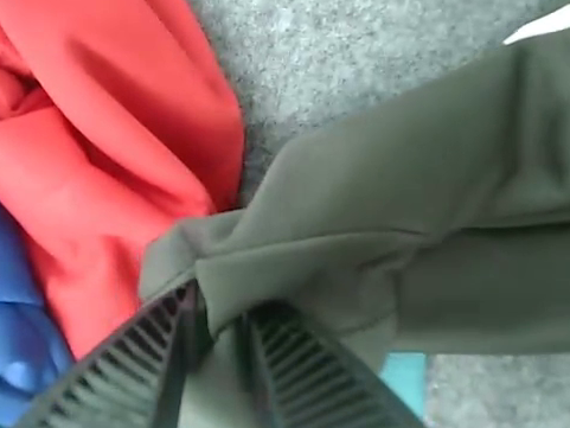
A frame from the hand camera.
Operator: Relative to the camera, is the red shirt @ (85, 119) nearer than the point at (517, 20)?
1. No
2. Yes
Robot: 2
